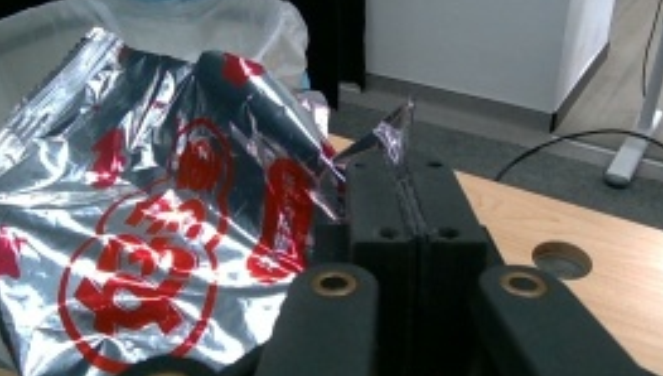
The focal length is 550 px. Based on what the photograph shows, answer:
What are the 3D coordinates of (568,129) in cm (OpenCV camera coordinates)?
(81.0, -19.9, 183.5)

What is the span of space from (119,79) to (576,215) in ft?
1.528

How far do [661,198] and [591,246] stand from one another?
124.9cm

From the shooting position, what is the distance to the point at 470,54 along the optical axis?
73.59 inches

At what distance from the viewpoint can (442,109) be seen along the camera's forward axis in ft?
6.672

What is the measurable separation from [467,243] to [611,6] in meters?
2.417

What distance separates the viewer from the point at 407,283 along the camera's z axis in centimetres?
8.1

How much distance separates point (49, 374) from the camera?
109 mm

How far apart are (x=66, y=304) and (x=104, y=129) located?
0.064 meters

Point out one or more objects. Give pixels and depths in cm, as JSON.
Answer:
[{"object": "foil bag", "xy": [155, 240], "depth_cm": 13.4}]

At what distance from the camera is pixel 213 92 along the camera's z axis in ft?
0.531

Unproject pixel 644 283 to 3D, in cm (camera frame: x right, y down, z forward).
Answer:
(25.6, 7.8, 44.3)

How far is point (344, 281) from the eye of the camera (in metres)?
0.074

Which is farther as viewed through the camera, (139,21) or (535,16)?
(535,16)

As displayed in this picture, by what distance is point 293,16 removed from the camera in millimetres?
319

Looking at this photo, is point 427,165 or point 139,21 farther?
point 139,21

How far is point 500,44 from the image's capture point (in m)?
1.787

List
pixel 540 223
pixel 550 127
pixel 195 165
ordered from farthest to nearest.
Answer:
pixel 550 127 → pixel 540 223 → pixel 195 165
